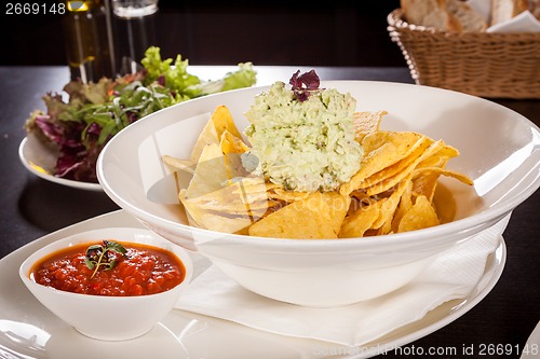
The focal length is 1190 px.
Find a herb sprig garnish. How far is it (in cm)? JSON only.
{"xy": [103, 256], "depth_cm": 69.7}
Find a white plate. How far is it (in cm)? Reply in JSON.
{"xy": [46, 164], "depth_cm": 98.4}
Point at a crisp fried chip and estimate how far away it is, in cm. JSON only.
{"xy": [298, 220], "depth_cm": 66.4}
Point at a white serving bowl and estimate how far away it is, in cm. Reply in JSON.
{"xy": [108, 307], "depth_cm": 64.7}
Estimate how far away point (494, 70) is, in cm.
111.3
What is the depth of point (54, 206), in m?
0.891
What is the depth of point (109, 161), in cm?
70.3
